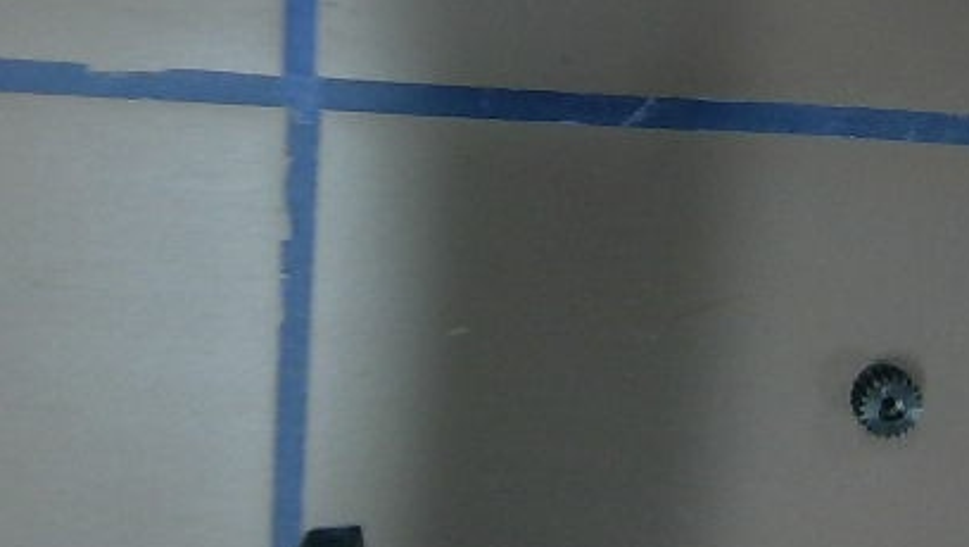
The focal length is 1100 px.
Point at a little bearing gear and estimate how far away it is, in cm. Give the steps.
Pixel: (884, 393)
Edges: (860, 375), (912, 427)
Size in pixels = sqrt((912 - 860)^2 + (427 - 375)^2) = 74 px
Real size ≈ 2.5 cm
Distance from the camera = focal length * real size / size in pixels = 1100 * 2.5 / 74 = 37.2 cm
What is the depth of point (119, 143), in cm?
33.8
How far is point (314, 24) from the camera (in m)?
0.335
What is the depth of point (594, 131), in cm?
34.6
